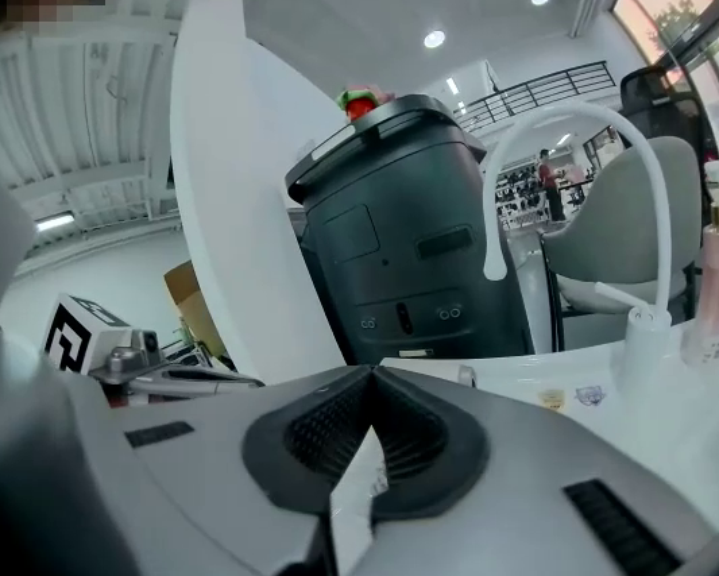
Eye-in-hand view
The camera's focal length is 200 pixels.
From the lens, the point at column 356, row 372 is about 0.10 meters away.
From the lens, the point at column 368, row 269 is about 0.53 meters away.
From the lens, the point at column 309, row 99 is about 2.02 meters away.
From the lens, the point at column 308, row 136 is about 1.93 meters away.
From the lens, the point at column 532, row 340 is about 0.46 meters away.
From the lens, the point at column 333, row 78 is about 2.77 meters away.
